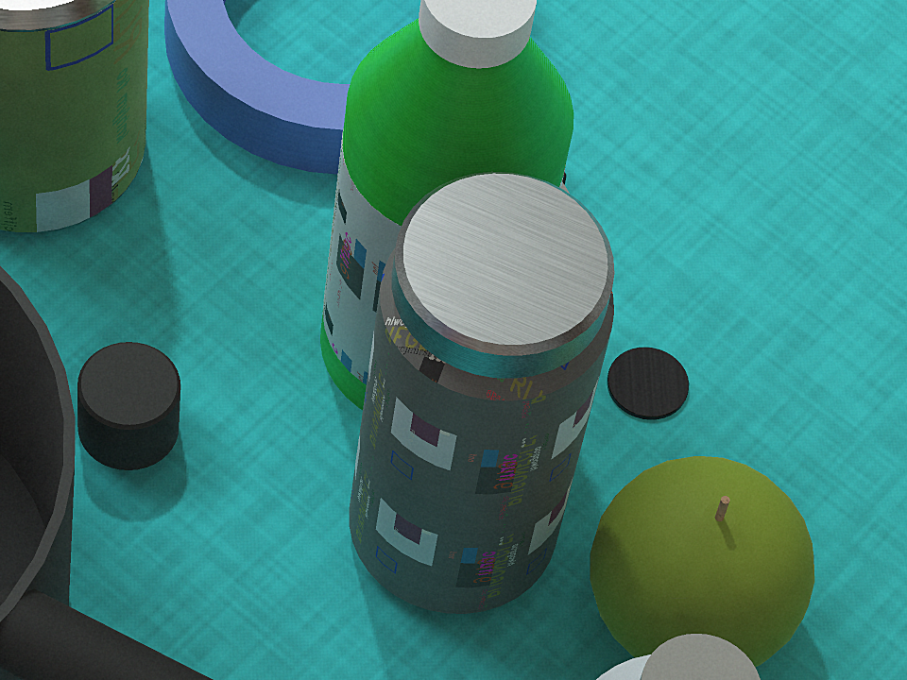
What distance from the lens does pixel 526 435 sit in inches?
32.49

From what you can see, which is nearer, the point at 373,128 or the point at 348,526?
the point at 373,128

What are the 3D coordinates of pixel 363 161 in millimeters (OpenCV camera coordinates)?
(-25, -48, 854)

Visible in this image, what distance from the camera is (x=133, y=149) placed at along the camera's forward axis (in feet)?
3.169

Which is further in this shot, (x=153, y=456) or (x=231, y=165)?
(x=231, y=165)

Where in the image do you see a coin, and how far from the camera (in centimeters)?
[647,382], 96.1 centimeters

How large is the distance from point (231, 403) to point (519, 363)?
6.72 inches

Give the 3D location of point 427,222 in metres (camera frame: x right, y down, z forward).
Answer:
(-0.007, -0.030, 0.810)

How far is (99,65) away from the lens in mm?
908

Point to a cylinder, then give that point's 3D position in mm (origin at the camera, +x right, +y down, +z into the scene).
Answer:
(128, 405), at (-94, 19, 911)

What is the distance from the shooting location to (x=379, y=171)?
2.786ft

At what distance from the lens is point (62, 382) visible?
0.833 metres

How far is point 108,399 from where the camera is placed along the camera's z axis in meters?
0.912

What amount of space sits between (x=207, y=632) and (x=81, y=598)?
38 millimetres

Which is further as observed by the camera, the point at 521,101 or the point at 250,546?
the point at 250,546

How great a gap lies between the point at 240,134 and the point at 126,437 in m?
0.125

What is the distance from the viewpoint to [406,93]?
83.8 cm

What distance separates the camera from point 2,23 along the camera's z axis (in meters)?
0.879

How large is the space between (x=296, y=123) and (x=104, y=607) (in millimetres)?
168
